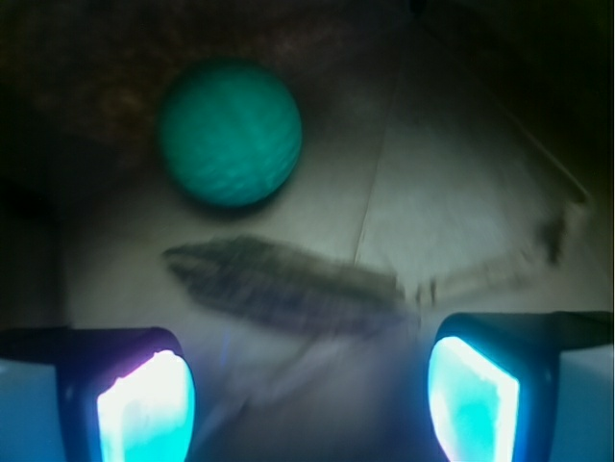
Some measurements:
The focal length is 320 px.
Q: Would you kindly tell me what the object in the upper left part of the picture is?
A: It is a teal-green ball.
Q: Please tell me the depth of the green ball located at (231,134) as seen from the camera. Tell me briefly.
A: That's 0.075 metres.
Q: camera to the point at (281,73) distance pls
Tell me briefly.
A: Around 0.112 metres.
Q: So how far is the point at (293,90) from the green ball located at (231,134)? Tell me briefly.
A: Close to 0.047 metres.
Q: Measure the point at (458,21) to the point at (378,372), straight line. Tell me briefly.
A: Roughly 0.118 metres.
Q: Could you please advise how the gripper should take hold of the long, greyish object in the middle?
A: Please close the fingers gently across its narrower side, near the middle of its length.
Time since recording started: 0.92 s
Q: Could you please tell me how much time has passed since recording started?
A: It has been 0.92 s since recording started.
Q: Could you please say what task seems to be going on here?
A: The gripper, with its fingers apart, seems to be moving in to pick something up.
